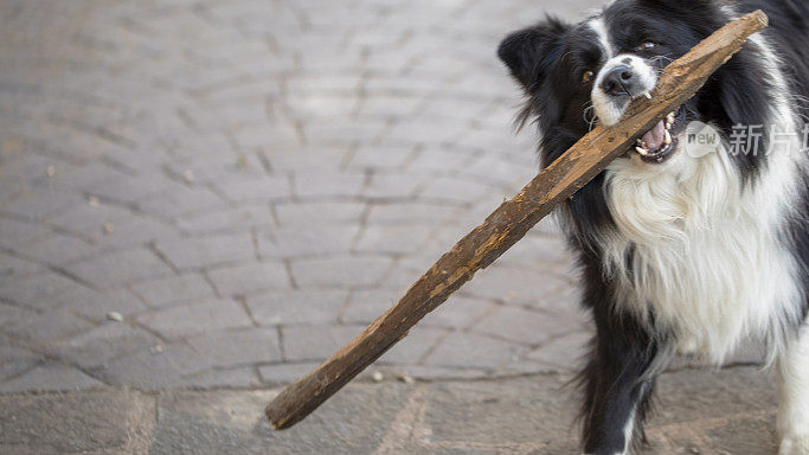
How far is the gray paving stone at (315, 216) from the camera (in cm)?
430.1
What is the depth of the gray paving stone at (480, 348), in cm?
351.4
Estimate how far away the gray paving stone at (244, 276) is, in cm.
391.2
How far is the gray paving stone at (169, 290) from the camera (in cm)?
385.2
